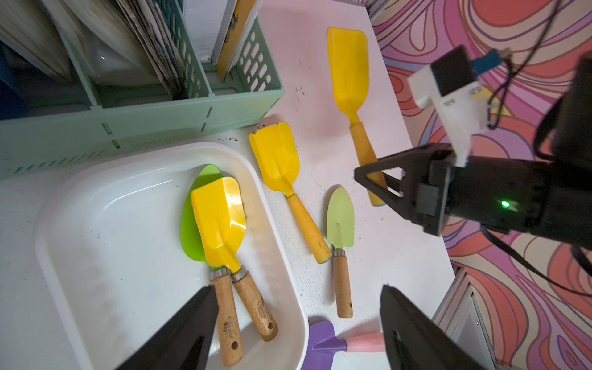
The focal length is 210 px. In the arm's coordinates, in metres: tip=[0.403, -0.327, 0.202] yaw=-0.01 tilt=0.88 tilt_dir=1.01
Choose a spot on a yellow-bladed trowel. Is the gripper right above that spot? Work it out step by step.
Yellow-bladed trowel: at (220, 217)
Where the gripper would land: (216, 263)
Error right in the image ≈ -0.002 m
Error up in the image ≈ 0.047 m
Image right, in the arm's axes = (cos(yaw), sin(yaw)) = (cos(-0.01), sin(-0.01)) = (1.000, -0.010)
Image up, in the arm's axes = (-sin(yaw), cos(yaw)) = (0.010, 1.000)
Move = error right * image right + error up * image up = -0.002 * (1.000, -0.010) + 0.047 * (0.010, 1.000) = (-0.002, 0.047) m
Target = tip + move = (0.403, -0.327) + (-0.002, 0.047) = (0.401, -0.280) m
Length of the move = sqrt((-0.002)^2 + 0.047^2) = 0.047 m
Lined up (within 0.02 m)? 0.047 >= 0.02, so no
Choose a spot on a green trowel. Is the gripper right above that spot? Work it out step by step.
Green trowel: at (190, 230)
Where the gripper would land: (216, 263)
Error right in the image ≈ -0.029 m
Error up in the image ≈ 0.034 m
Image right, in the arm's axes = (cos(yaw), sin(yaw)) = (cos(-0.01), sin(-0.01)) = (1.000, -0.010)
Image up, in the arm's axes = (-sin(yaw), cos(yaw)) = (0.010, 1.000)
Move = error right * image right + error up * image up = -0.029 * (1.000, -0.010) + 0.034 * (0.010, 1.000) = (-0.029, 0.034) m
Target = tip + move = (0.403, -0.327) + (-0.029, 0.034) = (0.374, -0.293) m
Length of the move = sqrt((-0.029)^2 + 0.034^2) = 0.045 m
Lined up (within 0.02 m)? 0.045 >= 0.02, so no
